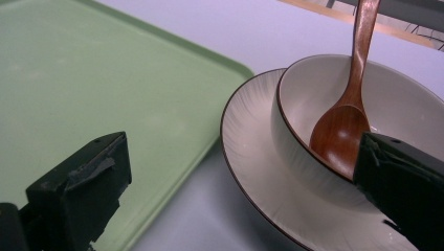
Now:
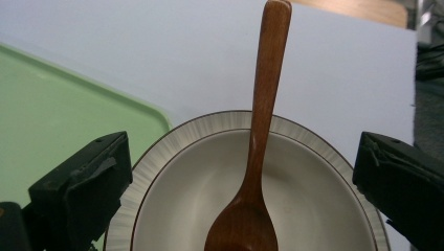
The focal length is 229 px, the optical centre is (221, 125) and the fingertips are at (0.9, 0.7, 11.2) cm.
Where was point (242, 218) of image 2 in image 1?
[343, 118]
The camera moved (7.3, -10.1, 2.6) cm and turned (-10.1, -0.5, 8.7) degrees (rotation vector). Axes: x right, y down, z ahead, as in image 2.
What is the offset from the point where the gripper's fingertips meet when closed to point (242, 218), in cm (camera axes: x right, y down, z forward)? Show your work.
Match in image 1: (343, 118)
Lens distortion: small
Corrected for the turn = (343, 118) rotated by (10.1, 0.5, -8.7) degrees = (343, 58)
Parallax in y = 58 - 218 = -160 px
Pixels from centre = 58 - 125 = -67 px
Depth = (focal length * move down - pixels from centre * move ahead) / parallax = (229 * (-10.1) - (-67) * 2.6) / (-160) = (-2312.9 - (-174.2)) / (-160) = -2138.7 / (-160) = 13.4 cm
Right of the camera = (x - centre x) * depth / focal length = (242 - 221) * 13.4 / 229 = 1.2 cm
Down from the camera = (y - centre y) * depth / focal length = (218 - 125) * 13.4 / 229 = 5.4 cm
Offset = (right, down, depth) - fingertips = (1.2, 5.4, 13.4) - (0.9, 0.7, 11.2) = (0.3, 4.7, 2.2) cm
Between the fingers? no
